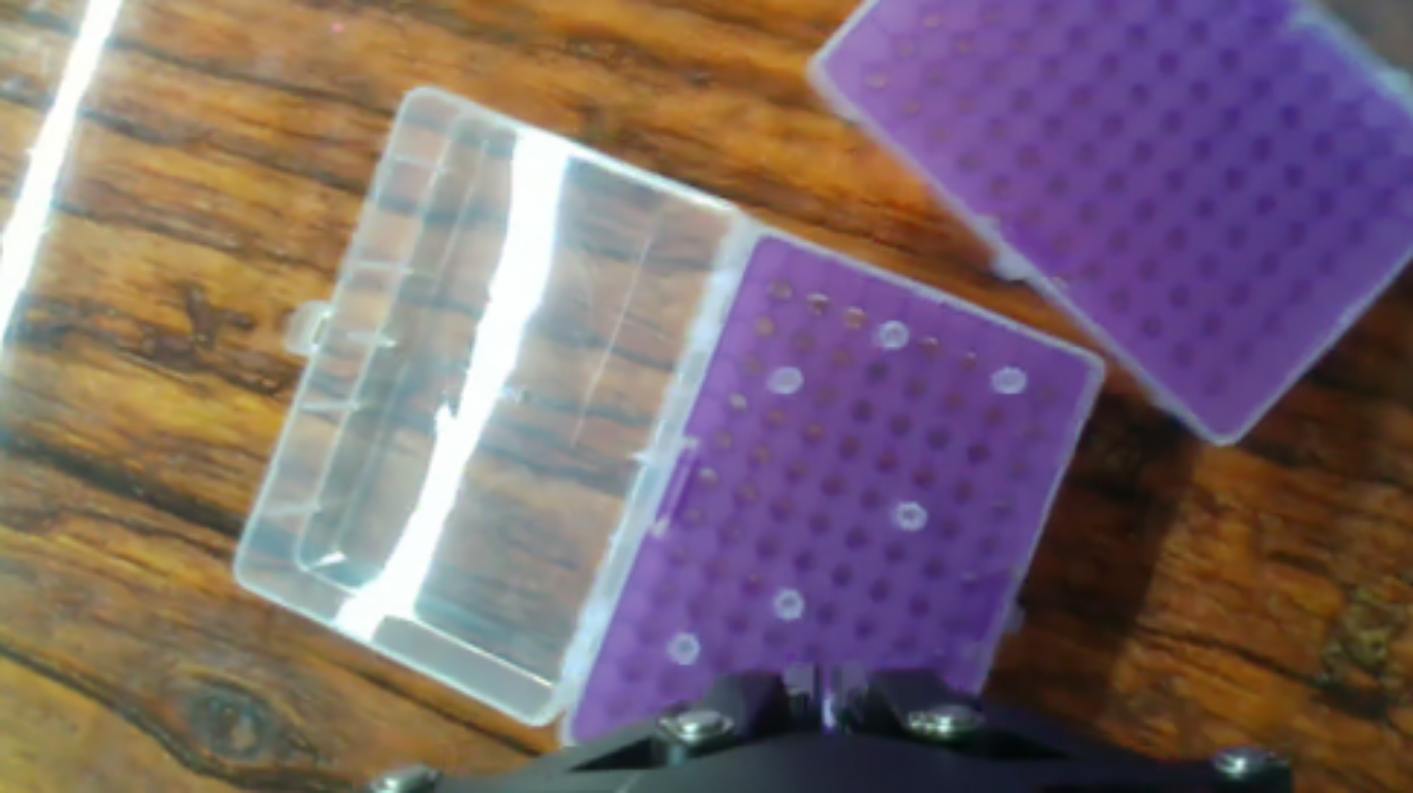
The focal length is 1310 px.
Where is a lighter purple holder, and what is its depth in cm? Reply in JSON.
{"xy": [1201, 167], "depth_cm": 28.2}
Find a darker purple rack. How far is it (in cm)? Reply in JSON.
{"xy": [890, 409], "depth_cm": 28.4}
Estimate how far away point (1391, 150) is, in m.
0.28
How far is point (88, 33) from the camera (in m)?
0.33
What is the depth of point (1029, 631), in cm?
33.0
